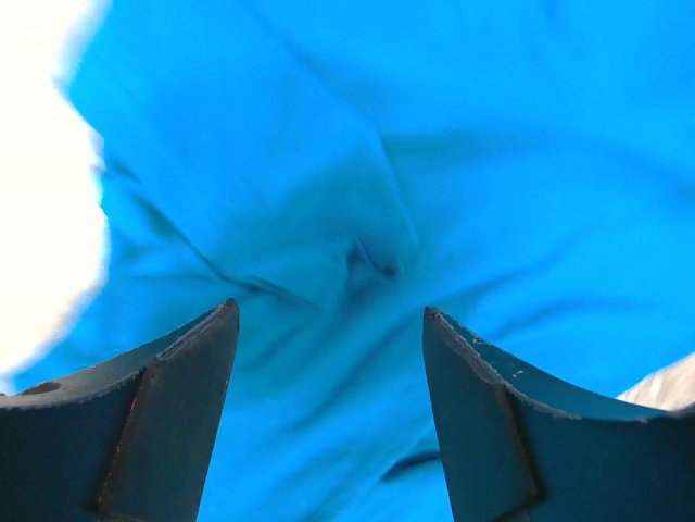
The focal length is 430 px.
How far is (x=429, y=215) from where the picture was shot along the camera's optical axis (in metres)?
0.234

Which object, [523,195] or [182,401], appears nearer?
[182,401]

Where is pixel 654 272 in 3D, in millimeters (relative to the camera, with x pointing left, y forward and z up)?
(-212, 290, -6)

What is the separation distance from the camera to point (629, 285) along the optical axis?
28.4 cm

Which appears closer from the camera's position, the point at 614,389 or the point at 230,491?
the point at 230,491

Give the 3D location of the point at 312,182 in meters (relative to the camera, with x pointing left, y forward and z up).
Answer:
(0.017, 0.211, 0.040)

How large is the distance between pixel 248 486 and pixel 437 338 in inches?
6.12

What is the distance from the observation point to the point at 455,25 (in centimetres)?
22.5

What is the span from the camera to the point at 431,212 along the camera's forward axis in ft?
0.769

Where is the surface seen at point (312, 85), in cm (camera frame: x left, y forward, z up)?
(1.6, 20.7, 8.7)

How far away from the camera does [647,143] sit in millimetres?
275

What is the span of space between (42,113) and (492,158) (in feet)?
0.727

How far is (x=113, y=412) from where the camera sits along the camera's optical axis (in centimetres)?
7.2

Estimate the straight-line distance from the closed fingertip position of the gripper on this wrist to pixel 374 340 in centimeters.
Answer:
8.8

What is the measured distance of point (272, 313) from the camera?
0.213 metres

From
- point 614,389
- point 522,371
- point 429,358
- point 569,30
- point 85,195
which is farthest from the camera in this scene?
point 614,389

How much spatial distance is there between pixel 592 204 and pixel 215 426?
0.256 meters

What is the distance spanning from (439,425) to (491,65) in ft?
0.656

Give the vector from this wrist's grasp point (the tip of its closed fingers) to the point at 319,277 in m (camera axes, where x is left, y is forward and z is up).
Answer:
(0.006, 0.043, 0.011)

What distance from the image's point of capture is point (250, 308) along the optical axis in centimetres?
21.0

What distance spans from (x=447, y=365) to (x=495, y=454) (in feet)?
0.118

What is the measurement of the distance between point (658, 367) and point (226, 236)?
30.9cm

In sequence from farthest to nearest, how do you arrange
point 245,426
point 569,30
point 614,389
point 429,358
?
1. point 614,389
2. point 569,30
3. point 245,426
4. point 429,358

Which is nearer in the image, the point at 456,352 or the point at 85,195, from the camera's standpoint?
the point at 456,352

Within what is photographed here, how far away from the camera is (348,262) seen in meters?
0.199

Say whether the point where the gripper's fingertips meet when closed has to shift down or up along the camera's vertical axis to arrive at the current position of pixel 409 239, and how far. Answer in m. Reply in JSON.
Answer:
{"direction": "up", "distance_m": 0.030}

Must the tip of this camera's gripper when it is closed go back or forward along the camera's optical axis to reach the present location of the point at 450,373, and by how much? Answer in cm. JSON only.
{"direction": "back", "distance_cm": 3.9}
